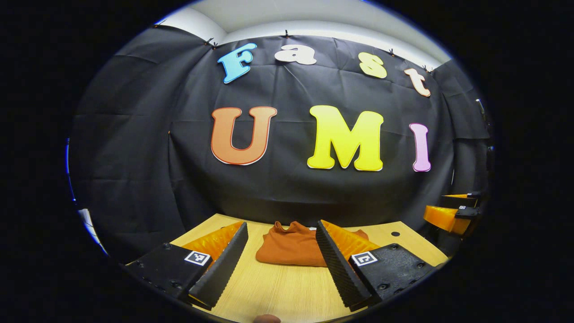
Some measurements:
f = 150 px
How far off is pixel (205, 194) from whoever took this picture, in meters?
0.683 meters, roughly.

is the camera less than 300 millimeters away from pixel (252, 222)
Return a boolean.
False

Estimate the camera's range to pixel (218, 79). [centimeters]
About 68.3 centimeters from the camera.

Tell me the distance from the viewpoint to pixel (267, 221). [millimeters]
Maybe 671 millimeters.

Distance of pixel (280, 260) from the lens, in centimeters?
I'd say 37.5 centimeters.

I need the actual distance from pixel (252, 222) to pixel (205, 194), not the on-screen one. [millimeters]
311 millimeters

